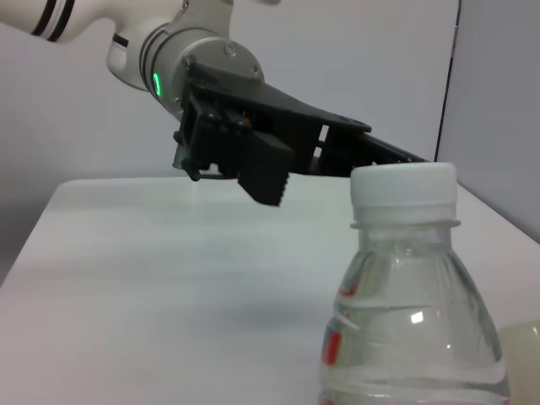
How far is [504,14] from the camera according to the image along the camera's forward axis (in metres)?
0.659

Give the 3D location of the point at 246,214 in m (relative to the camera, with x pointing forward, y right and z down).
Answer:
(0.673, -0.038, 0.014)

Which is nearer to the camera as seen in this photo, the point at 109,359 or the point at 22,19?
the point at 22,19

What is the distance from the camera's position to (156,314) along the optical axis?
0.469 metres

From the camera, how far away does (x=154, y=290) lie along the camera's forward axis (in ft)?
1.653

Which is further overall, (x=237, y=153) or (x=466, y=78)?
(x=466, y=78)

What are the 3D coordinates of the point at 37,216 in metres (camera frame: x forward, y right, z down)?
(0.778, -0.359, 0.019)

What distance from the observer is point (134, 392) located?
14.98 inches

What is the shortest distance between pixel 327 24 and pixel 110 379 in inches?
21.90

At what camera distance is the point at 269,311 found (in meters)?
0.478

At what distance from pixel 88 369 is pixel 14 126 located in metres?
0.456

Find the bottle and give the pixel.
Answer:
(405, 295)

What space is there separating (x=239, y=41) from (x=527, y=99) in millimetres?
386

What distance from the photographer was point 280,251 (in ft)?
1.910

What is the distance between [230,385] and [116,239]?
27.6 cm

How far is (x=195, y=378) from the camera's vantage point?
39.6cm

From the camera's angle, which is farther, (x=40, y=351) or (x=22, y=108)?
(x=22, y=108)

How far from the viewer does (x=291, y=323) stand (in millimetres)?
462
